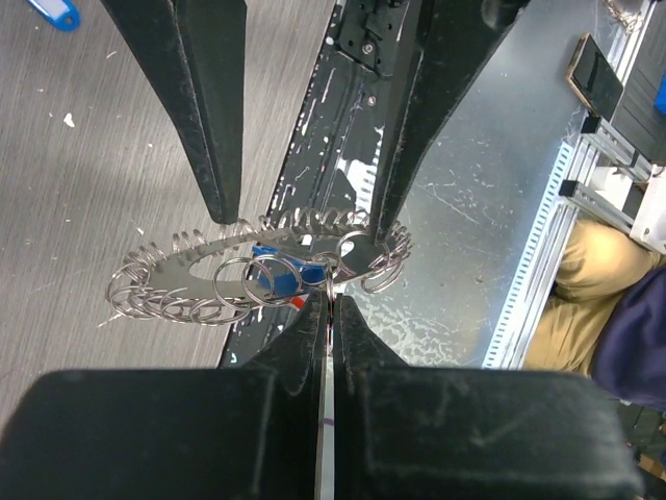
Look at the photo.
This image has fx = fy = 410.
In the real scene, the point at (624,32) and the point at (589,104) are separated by 6 in, point to point.
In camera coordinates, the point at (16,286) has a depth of 13 in.
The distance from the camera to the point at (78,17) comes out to 13 in.
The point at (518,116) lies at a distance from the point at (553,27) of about 6 in.
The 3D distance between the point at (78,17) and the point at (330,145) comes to 10 in.
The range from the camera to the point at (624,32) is 28 in.
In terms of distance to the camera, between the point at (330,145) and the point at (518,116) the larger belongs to the point at (518,116).
